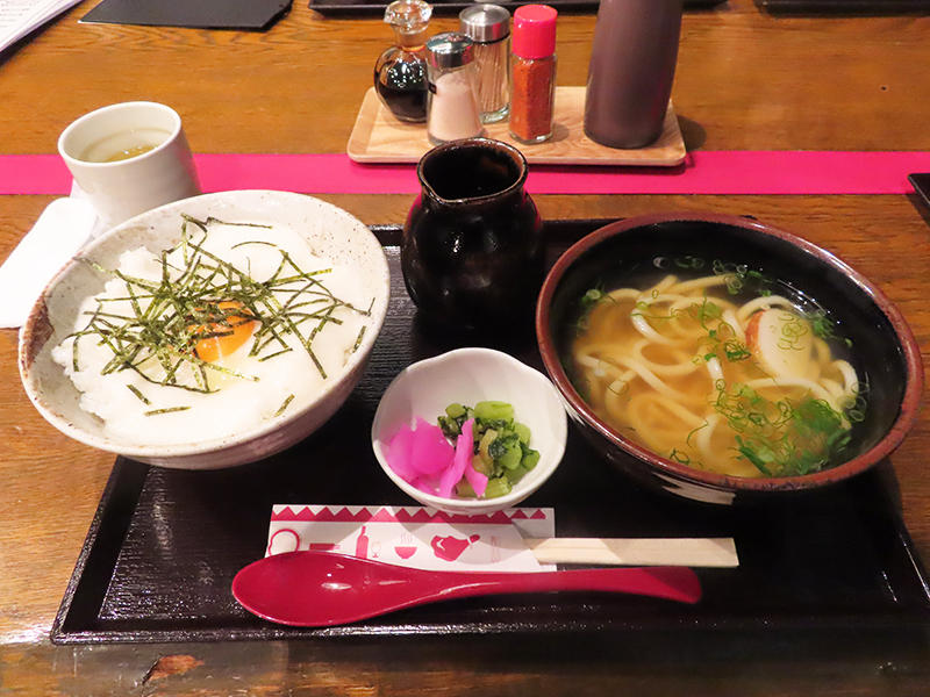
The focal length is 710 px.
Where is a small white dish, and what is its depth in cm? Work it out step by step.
Position in the image: (469, 390)
Edge pixels: (380, 402), (566, 428)
Span in the image = sqrt((566 - 380)^2 + (428 - 402)^2) = 188 px
Physical span ≈ 9.5 cm
Distance = focal length * physical span / span in the image = 710 * 9.5 / 188 = 35.9 cm
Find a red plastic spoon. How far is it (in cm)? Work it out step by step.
Position in the image: (417, 587)
Edge pixels: (233, 590), (696, 580)
Span in the image = sqrt((696 - 233)^2 + (590 - 580)^2) = 463 px
Physical span ≈ 19.5 cm
Distance = focal length * physical span / span in the image = 710 * 19.5 / 463 = 29.9 cm
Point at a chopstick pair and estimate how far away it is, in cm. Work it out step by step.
Position in the image: (637, 550)
Edge pixels: (528, 547), (735, 552)
Span in the image = sqrt((735 - 528)^2 + (552 - 547)^2) = 207 px
Physical span ≈ 9.0 cm
Distance = focal length * physical span / span in the image = 710 * 9.0 / 207 = 30.9 cm
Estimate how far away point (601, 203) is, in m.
0.494
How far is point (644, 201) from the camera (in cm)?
49.4
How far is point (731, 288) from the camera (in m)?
0.375
